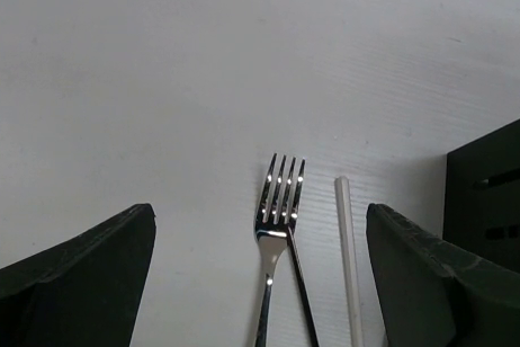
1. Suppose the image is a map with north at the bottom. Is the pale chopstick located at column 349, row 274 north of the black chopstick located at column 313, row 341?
no
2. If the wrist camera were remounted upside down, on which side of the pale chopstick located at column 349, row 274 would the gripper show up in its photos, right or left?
right
